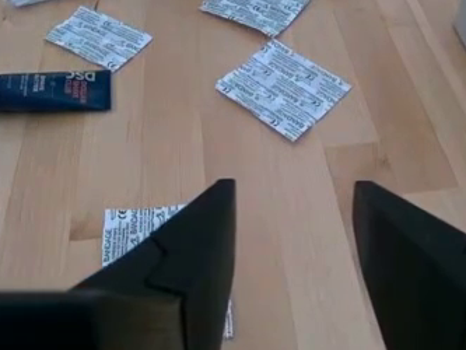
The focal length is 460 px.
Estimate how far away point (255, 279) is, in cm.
29.1
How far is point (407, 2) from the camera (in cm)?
47.6
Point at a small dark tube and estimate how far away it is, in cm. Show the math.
Location: (52, 91)
Edges: (40, 73), (42, 111)
Size in the image = √((42 - 40)² + (111 - 73)²) = 38 px
Actual size ≈ 3.2 cm
Distance = focal length × actual size / size in the image = 460 × 3.2 / 38 = 38.7 cm
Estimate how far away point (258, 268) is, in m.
0.296
